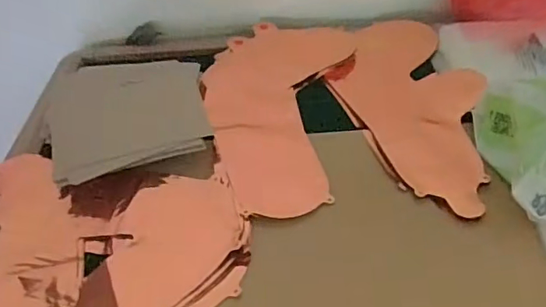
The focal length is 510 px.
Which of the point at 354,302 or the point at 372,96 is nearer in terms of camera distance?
the point at 354,302

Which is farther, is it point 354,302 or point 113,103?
point 113,103

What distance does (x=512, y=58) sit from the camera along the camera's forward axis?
79.8 cm

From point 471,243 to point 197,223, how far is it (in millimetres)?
321

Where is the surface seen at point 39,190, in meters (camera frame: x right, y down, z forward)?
(-0.307, 0.049, 0.676)

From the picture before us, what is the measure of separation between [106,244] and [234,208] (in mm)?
156

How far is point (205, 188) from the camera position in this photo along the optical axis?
646 millimetres

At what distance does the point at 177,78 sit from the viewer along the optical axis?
0.793 meters

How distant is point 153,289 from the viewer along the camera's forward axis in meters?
0.548

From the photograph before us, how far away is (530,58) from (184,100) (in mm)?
540

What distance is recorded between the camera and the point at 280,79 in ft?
2.703

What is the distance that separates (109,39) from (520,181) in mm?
711

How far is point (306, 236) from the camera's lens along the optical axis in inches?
23.53

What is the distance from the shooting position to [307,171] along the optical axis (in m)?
0.663

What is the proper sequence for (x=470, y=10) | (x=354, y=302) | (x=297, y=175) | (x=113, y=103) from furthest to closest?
(x=470, y=10), (x=113, y=103), (x=297, y=175), (x=354, y=302)

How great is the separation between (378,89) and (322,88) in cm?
8.9

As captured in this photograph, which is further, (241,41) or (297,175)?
(241,41)

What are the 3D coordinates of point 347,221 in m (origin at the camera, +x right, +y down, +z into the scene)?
(0.091, 0.083, 0.612)

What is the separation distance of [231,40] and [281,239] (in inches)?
17.37

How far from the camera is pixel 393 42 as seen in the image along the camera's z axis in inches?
34.67

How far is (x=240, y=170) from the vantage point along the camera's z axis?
0.665 meters

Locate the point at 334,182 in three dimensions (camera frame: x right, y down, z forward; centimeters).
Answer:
(7.9, 3.8, 64.9)

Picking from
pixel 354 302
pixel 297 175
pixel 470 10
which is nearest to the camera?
pixel 354 302
